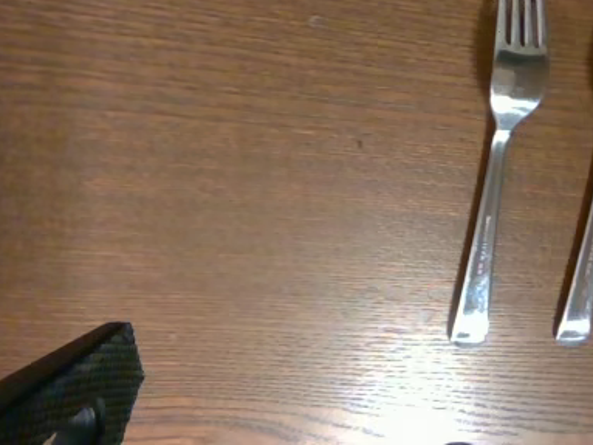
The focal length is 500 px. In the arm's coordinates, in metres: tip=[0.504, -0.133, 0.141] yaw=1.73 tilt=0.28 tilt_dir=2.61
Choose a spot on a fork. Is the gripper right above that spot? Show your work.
Fork: pixel (521, 64)
Spot straight below the gripper: (318, 172)
Gap right in the image ≈ 0.090 m
Gap up in the image ≈ 0.050 m
Image right, in the arm's axes = (cos(yaw), sin(yaw)) = (cos(1.73), sin(1.73)) = (-0.159, 0.987)
Image up, in the arm's axes = (-sin(yaw), cos(yaw)) = (-0.987, -0.159)
Move = gap right * image right + gap up * image up = 0.090 * (-0.159, 0.987) + 0.050 * (-0.987, -0.159) = (-0.064, 0.081) m
New position = tip + move = (0.504, -0.133) + (-0.064, 0.081) = (0.440, -0.052) m
Distance to move = sqrt((-0.064)^2 + 0.081^2) = 0.103 m
Lined up (within 0.02 m)? 0.103 >= 0.02, so no
